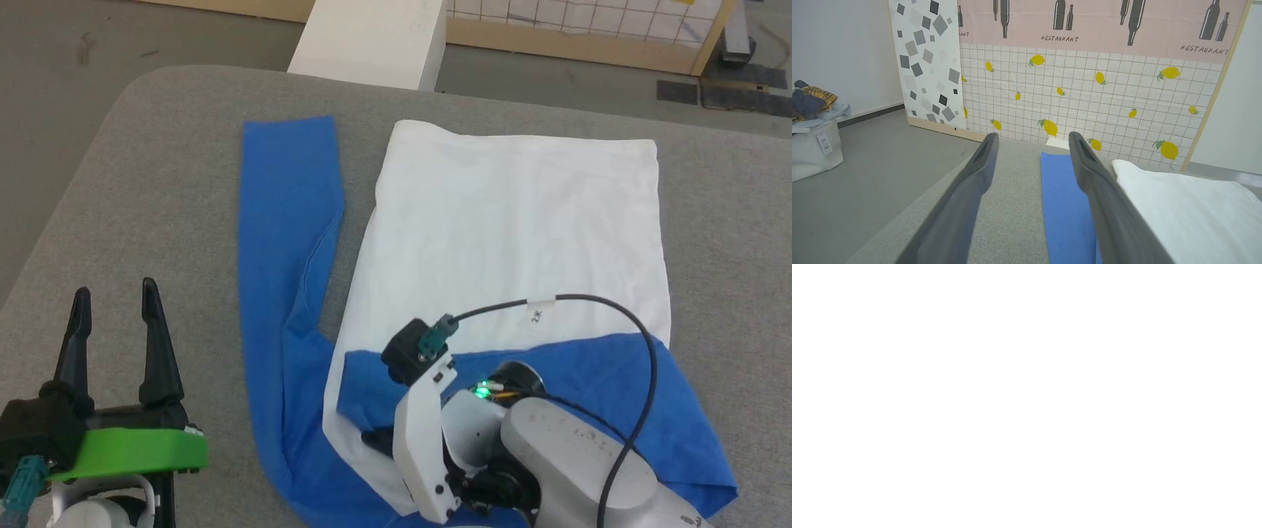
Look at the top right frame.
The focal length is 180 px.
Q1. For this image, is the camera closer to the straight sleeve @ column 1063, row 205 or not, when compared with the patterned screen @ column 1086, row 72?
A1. yes

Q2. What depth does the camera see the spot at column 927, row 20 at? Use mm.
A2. 1058 mm

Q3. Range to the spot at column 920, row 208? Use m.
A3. 0.301 m

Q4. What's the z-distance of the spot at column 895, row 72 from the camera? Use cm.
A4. 163.9 cm

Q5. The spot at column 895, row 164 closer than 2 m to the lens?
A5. yes

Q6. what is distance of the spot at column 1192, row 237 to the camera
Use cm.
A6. 25.3 cm

